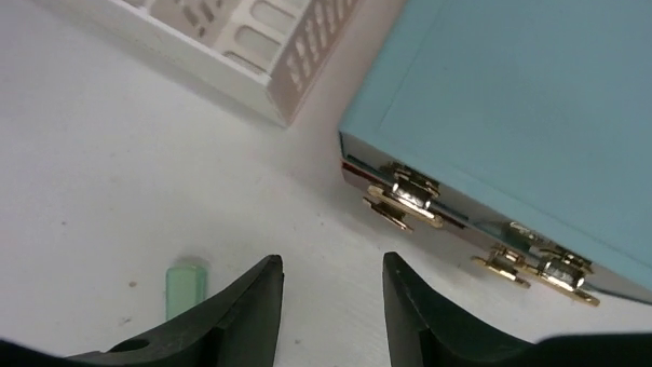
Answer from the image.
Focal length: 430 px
Operator: Do you know how far the fingertips are from the teal box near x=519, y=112? In mm, please.
Robot: About 97 mm
